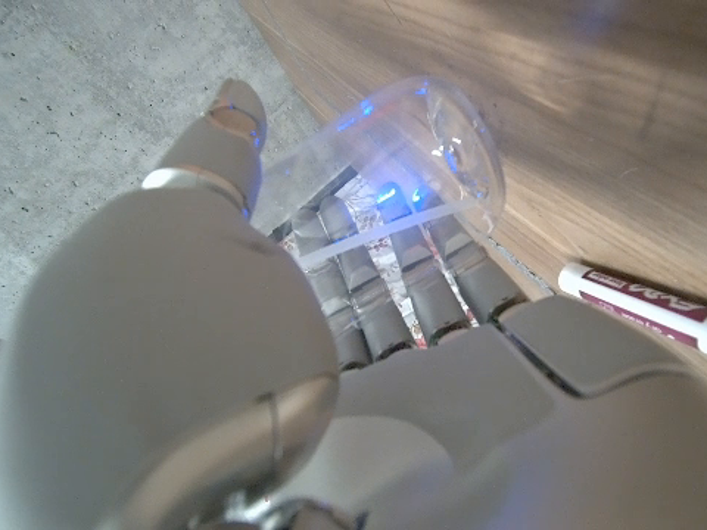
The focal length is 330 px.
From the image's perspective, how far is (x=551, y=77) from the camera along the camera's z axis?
0.409 ft

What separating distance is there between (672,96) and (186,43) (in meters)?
0.778

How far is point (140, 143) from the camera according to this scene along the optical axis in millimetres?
731

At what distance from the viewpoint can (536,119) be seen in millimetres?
147

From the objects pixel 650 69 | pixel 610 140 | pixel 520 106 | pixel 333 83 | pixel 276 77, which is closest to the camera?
pixel 650 69

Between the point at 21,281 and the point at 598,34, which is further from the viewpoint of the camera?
the point at 21,281

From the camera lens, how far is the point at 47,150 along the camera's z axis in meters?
0.678

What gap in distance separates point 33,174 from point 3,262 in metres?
0.202

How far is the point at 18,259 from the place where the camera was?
0.766 meters

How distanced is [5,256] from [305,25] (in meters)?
0.776

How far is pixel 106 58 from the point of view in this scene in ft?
2.081

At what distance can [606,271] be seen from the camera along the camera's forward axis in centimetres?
17.5

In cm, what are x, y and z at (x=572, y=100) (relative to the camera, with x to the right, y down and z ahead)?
(8.7, -6.0, 12.3)

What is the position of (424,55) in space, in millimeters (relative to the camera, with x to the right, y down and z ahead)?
(45, -117, 199)

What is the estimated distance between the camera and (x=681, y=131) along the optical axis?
93mm

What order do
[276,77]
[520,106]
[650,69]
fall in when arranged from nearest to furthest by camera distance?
1. [650,69]
2. [520,106]
3. [276,77]

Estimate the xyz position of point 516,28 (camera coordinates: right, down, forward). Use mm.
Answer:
(65, -86, 126)

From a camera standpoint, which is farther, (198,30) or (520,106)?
(198,30)

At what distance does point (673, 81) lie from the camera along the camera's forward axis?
0.087 metres

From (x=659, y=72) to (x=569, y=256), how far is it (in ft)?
0.428

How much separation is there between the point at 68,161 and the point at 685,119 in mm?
889

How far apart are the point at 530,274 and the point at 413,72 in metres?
0.181

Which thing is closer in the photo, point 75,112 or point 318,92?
point 318,92
